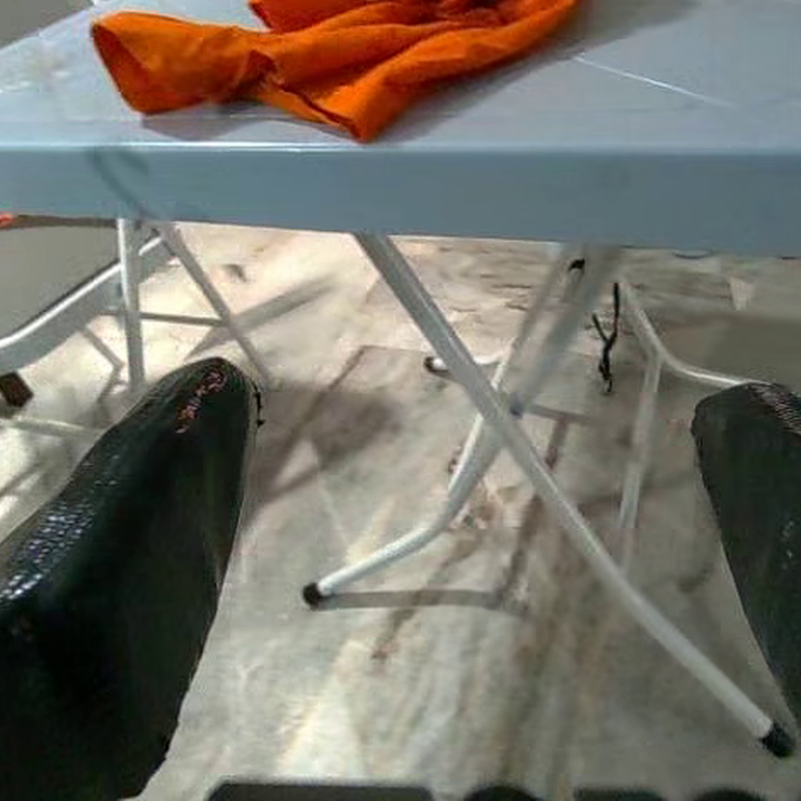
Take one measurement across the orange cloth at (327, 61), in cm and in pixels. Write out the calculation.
True size ~ 19.7 cm
Edges: (104, 61), (500, 61)
Apparent size = 500 - 104 = 396 px
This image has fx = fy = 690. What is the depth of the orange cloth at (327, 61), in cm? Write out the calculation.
Depth = focal length * true size / apparent size = 690 * 19.7 / 396 = 34.3 cm
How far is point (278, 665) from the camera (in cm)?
93.1
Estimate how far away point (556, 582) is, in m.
0.950
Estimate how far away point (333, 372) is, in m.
1.376
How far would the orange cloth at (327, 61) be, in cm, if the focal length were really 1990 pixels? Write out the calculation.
Depth = focal length * true size / apparent size = 1990 * 19.7 / 396 = 99.0 cm
